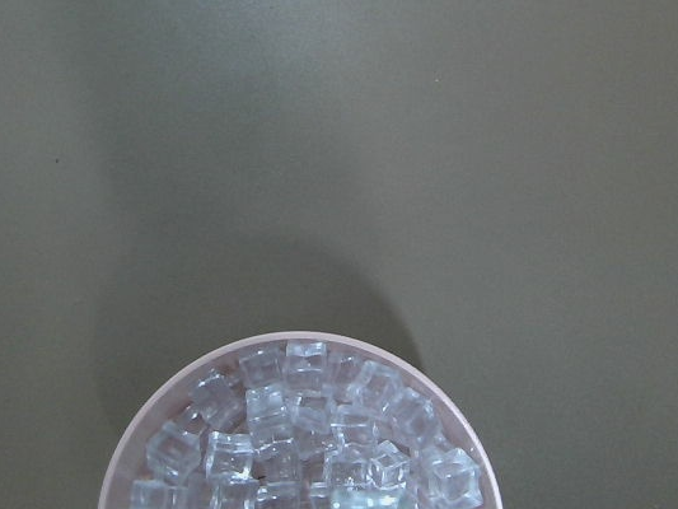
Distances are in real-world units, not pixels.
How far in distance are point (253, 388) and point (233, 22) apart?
0.790ft

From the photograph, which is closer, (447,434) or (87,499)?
(447,434)

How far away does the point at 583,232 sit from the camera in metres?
0.390

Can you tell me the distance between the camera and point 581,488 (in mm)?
388

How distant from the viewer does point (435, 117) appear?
39.0 centimetres

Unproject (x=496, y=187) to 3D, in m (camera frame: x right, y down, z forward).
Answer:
(0.104, -0.044, 0.390)

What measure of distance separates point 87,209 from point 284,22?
7.17 inches

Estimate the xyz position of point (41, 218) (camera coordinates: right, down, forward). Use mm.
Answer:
(-199, -24, 387)

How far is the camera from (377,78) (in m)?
0.390

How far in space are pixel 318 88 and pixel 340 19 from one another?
49 millimetres

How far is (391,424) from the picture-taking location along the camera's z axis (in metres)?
0.326

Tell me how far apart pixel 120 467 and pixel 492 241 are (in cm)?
25.8

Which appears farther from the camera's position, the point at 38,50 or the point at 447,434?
the point at 38,50

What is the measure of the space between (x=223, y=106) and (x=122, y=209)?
0.096 m

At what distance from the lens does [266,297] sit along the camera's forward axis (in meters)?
0.388

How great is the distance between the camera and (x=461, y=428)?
11.56 inches

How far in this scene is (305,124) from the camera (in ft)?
1.277

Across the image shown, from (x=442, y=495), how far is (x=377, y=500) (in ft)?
0.588

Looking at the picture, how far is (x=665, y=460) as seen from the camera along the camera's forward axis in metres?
0.388

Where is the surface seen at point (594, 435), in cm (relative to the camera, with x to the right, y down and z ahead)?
(16.5, 11.7, 38.8)
